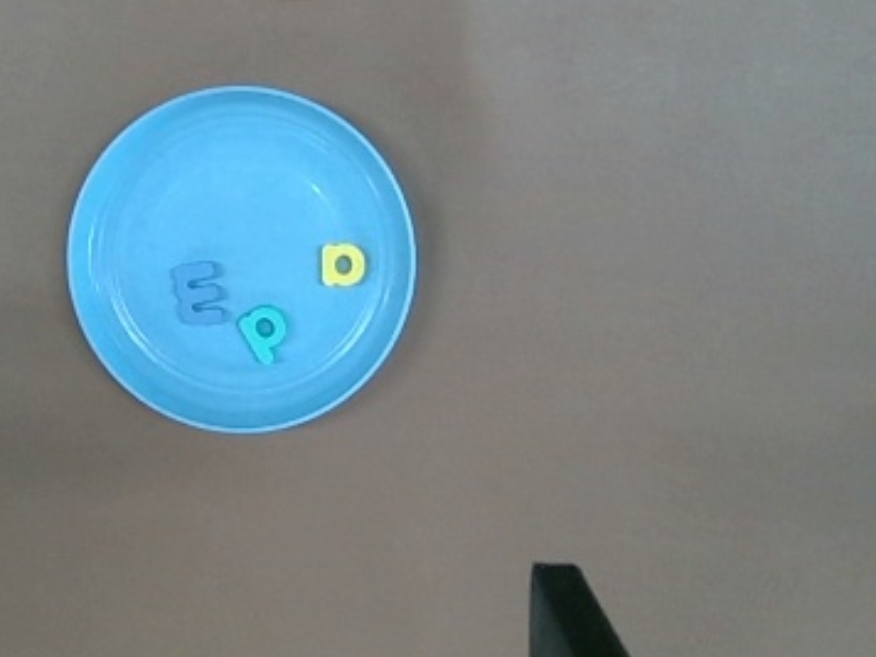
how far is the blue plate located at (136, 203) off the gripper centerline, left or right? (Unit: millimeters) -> 92 to the left
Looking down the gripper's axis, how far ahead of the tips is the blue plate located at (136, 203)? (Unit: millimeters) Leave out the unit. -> 392
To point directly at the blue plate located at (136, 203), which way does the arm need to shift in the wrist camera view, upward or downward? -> up
